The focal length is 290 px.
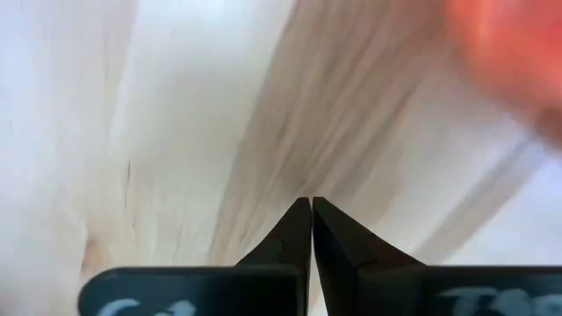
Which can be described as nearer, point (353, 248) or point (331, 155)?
point (353, 248)

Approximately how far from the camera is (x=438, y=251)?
12.9cm

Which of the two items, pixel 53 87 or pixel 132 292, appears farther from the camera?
pixel 53 87

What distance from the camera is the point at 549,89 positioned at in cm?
9.6

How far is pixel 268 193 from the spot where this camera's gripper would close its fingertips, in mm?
19

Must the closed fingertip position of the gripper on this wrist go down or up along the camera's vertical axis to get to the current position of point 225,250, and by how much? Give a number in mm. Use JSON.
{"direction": "down", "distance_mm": 23}

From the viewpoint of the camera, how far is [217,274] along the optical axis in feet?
0.114

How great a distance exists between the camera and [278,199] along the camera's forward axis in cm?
11.9

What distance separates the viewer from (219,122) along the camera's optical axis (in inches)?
4.13

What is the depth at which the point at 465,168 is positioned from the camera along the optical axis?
11.0cm

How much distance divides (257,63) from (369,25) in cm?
3.8

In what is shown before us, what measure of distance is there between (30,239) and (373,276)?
0.161 m

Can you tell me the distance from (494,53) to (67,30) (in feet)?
0.459

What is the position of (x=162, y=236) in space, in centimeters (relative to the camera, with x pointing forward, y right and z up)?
(13.0, -5.6, -3.5)

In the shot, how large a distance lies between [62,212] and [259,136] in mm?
98

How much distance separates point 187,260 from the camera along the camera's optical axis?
0.448 feet

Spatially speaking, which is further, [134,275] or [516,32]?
[516,32]

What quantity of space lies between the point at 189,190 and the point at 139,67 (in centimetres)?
5.0

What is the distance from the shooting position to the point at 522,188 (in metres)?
0.113

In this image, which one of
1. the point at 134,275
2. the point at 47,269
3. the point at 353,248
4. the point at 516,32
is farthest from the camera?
the point at 47,269

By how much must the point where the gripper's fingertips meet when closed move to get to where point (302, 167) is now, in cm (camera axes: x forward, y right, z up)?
(0.3, -0.3, 1.7)

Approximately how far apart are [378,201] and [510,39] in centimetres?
7.0

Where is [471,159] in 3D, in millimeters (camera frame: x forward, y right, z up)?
(108, 72, 1)

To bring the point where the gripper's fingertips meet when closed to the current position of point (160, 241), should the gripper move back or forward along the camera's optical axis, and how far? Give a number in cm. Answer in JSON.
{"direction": "forward", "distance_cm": 2.2}

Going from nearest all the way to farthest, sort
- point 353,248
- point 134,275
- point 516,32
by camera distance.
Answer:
point 134,275
point 353,248
point 516,32

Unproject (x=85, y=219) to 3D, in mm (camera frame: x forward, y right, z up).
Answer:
(128, -90, -27)

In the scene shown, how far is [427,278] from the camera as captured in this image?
0.116ft
